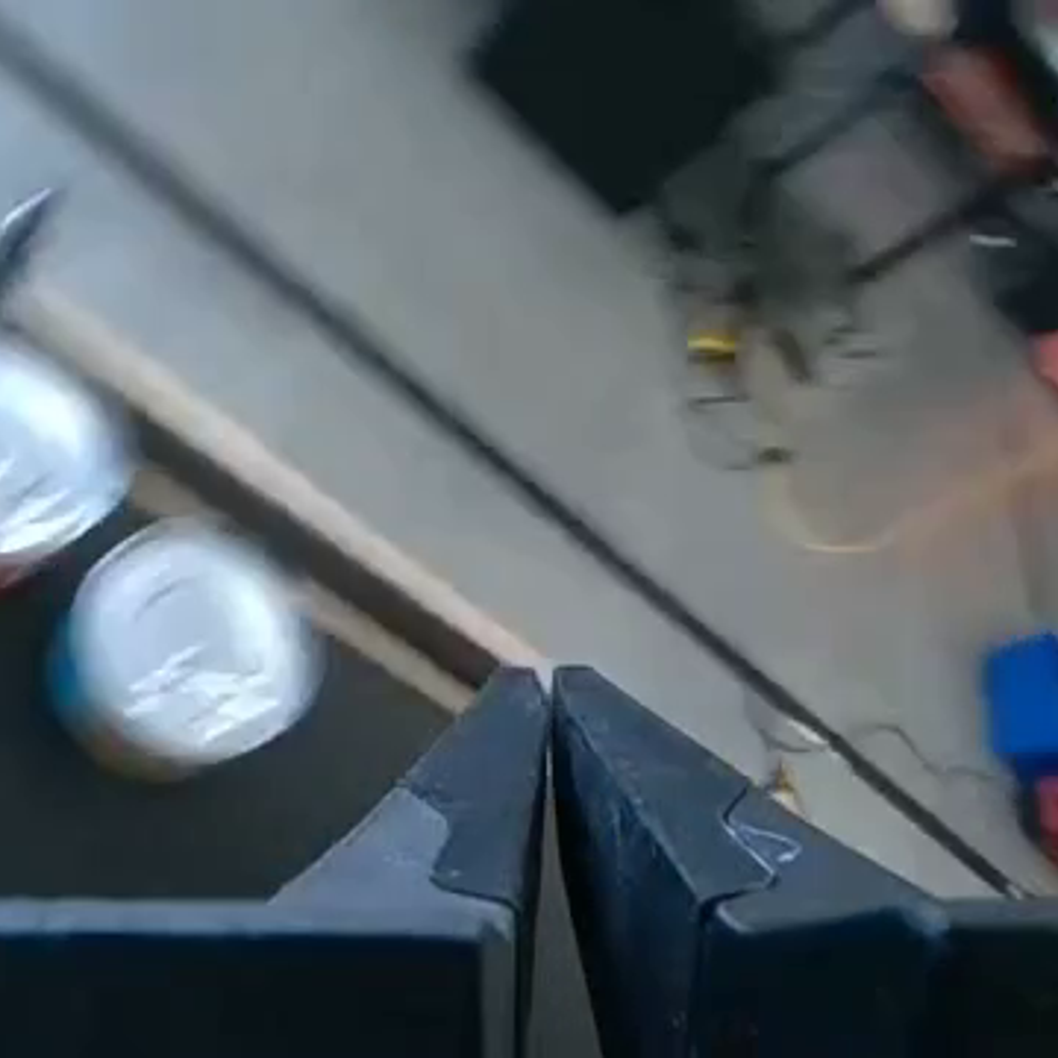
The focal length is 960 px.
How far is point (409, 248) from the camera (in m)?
1.968
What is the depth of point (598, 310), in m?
2.346
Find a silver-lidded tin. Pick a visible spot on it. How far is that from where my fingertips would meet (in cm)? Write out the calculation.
Where the fingertips would meet: pixel (548, 704), depth ≈ 11.0 cm
Silver-lidded tin: pixel (189, 659), depth ≈ 33.3 cm
Ahead = object depth - fingertip depth = 33.3 - 11.0 = 22.3 cm
Right of the fingertips ≈ -10.5 cm
Down from the fingertips ≈ 2.4 cm
Total distance = √(ahead² + right² + down²) = √(22.3² + (-10.5)² + 2.4²) = 24.8 cm
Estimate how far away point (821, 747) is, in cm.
217.0
